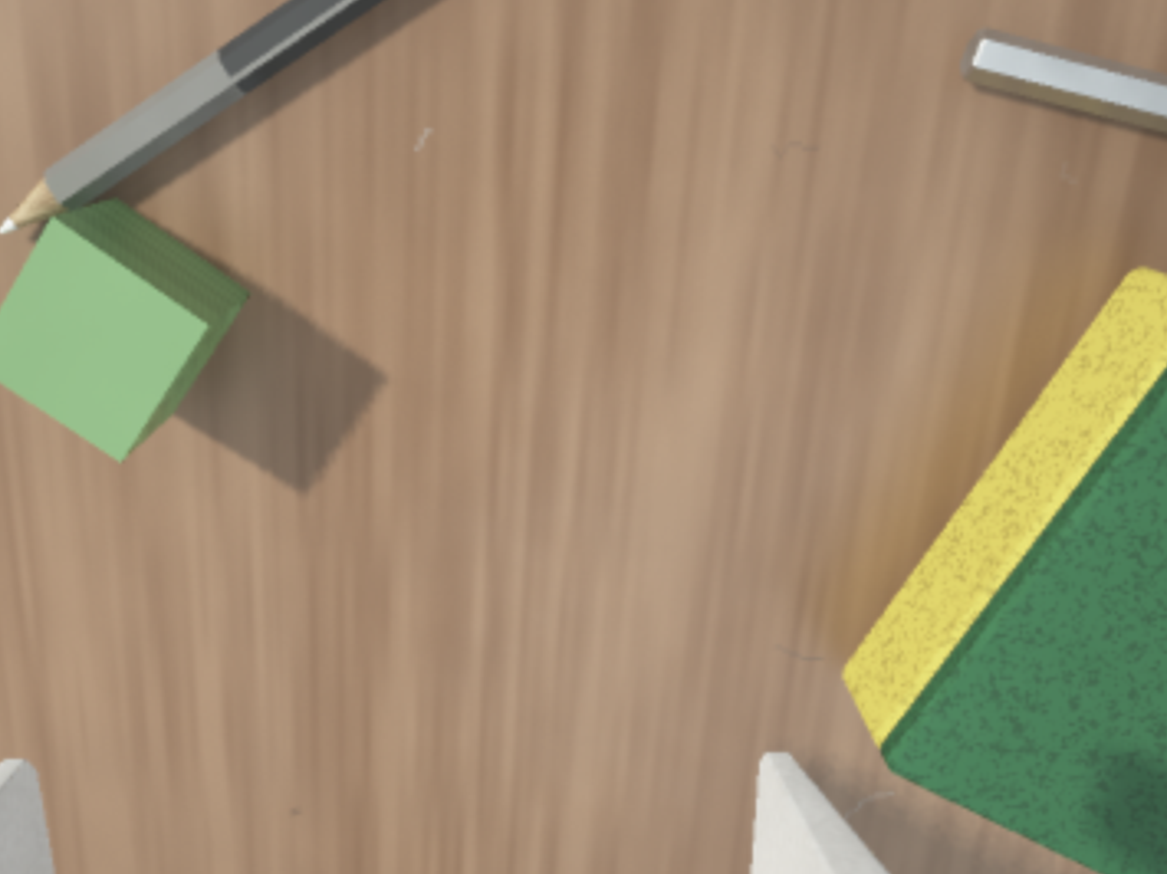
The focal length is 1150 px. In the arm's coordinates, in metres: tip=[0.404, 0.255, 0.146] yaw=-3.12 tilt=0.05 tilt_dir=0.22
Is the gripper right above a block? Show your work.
Block: at (110, 323)
Where the gripper would land: (464, 473)
Offset right in the picture ≈ -0.052 m
Offset up in the picture ≈ 0.034 m
Picture right, in the arm's axes = (cos(yaw), sin(yaw)) = (cos(-3.12), sin(-3.12)) = (-1.000, -0.022)
Picture up, in the arm's axes = (-sin(yaw), cos(yaw)) = (0.022, -1.000)
Move = offset right * picture right + offset up * picture up = -0.052 * (-1.000, -0.022) + 0.034 * (0.022, -1.000) = (0.053, -0.033) m
Target = tip + move = (0.404, 0.255) + (0.053, -0.033) = (0.457, 0.222) m
Distance to move = sqrt(0.053^2 + (-0.033)^2) = 0.062 m
Lined up (within 0.02 m)? 0.062 >= 0.02, so no
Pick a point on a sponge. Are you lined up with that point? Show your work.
Sponge: at (1116, 599)
Where the gripper would land: (464, 473)
Offset right in the picture ≈ 0.101 m
Offset up in the picture ≈ -0.009 m
Picture right, in the arm's axes = (cos(yaw), sin(yaw)) = (cos(-3.12), sin(-3.12)) = (-1.000, -0.022)
Picture up, in the arm's axes = (-sin(yaw), cos(yaw)) = (0.022, -1.000)
Move = offset right * picture right + offset up * picture up = 0.101 * (-1.000, -0.022) + (-0.009) * (0.022, -1.000) = (-0.101, 0.007) m
Target = tip + move = (0.404, 0.255) + (-0.101, 0.007) = (0.303, 0.262) m
Distance to move = sqrt((-0.101)^2 + 0.007^2) = 0.101 m
Lined up (within 0.02 m)? 0.101 >= 0.02, so no
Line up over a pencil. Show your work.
Pencil: at (277, 41)
Where the gripper would land: (464, 473)
Offset right in the picture ≈ -0.026 m
Offset up in the picture ≈ 0.074 m
Picture right, in the arm's axes = (cos(yaw), sin(yaw)) = (cos(-3.12), sin(-3.12)) = (-1.000, -0.022)
Picture up, in the arm's axes = (-sin(yaw), cos(yaw)) = (0.022, -1.000)
Move = offset right * picture right + offset up * picture up = -0.026 * (-1.000, -0.022) + 0.074 * (0.022, -1.000) = (0.028, -0.073) m
Target = tip + move = (0.404, 0.255) + (0.028, -0.073) = (0.432, 0.182) m
Distance to move = sqrt(0.028^2 + (-0.073)^2) = 0.078 m
Lined up before the move (within 0.02 m)? 0.078 >= 0.02, so no
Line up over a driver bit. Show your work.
Driver bit: at (1132, 93)
Where the gripper would land: (464, 473)
Offset right in the picture ≈ 0.102 m
Offset up in the picture ≈ 0.063 m
Picture right, in the arm's axes = (cos(yaw), sin(yaw)) = (cos(-3.12), sin(-3.12)) = (-1.000, -0.022)
Picture up, in the arm's axes = (-sin(yaw), cos(yaw)) = (0.022, -1.000)
Move = offset right * picture right + offset up * picture up = 0.102 * (-1.000, -0.022) + 0.063 * (0.022, -1.000) = (-0.101, -0.065) m
Target = tip + move = (0.404, 0.255) + (-0.101, -0.065) = (0.303, 0.190) m
Distance to move = sqrt((-0.101)^2 + (-0.065)^2) = 0.120 m
Lined up before the move (within 0.02 m)? 0.120 >= 0.02, so no
